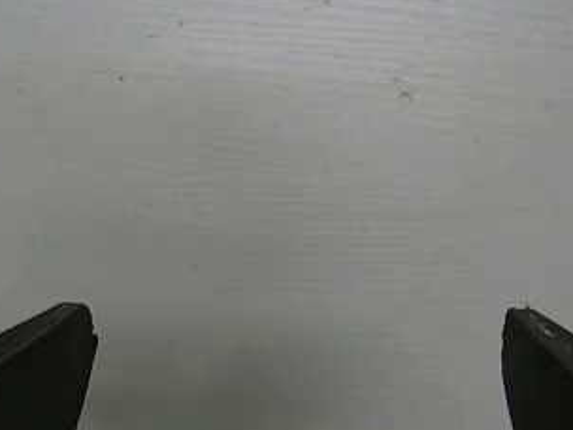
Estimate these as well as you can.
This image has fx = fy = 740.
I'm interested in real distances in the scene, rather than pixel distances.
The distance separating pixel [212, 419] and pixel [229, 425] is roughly 0.7 cm.
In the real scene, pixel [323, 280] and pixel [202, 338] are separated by 4.9 cm, point to point.
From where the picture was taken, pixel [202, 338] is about 27.2 cm away.
